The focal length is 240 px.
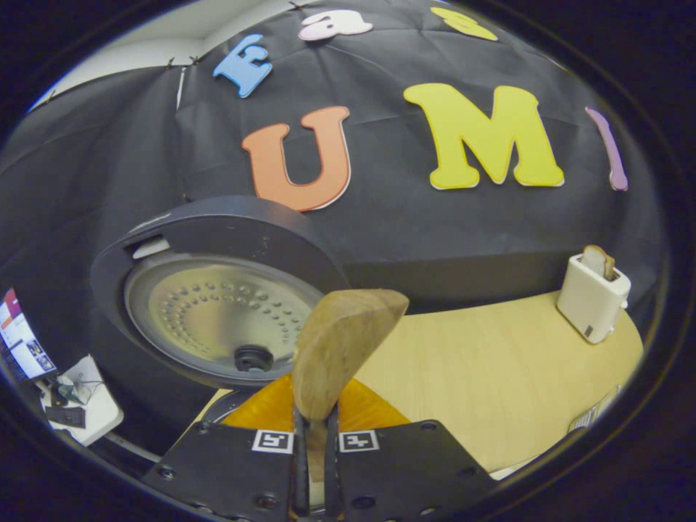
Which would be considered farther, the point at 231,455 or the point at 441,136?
the point at 441,136

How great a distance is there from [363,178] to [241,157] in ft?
1.310

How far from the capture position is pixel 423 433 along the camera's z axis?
0.061 metres

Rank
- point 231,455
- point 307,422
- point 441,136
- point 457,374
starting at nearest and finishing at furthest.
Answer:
point 231,455 < point 307,422 < point 457,374 < point 441,136

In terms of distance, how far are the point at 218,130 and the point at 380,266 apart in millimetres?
734

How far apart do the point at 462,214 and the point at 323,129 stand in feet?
1.407

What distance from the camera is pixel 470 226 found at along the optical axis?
0.525 metres

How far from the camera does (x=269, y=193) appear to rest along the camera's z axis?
656mm

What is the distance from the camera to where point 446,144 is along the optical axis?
0.474 meters

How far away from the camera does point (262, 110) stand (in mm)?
581

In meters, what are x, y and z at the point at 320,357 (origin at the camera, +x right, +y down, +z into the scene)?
(-0.009, 0.039, 0.080)

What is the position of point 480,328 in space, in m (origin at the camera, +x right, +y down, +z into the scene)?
(0.345, 0.179, 0.522)

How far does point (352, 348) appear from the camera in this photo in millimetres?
82

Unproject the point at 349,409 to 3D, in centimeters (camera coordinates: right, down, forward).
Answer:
(0.4, 7.4, 8.8)

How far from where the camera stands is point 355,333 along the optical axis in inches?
3.19

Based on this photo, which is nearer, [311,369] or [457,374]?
[311,369]

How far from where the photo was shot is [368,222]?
0.602 meters

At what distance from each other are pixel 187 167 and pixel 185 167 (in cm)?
1.1

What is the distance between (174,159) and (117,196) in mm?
258

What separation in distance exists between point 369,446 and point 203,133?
0.948 m

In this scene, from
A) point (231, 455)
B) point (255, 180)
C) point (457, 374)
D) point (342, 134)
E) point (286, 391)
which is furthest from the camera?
point (255, 180)

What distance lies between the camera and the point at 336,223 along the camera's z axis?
0.629 metres

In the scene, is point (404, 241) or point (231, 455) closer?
point (231, 455)
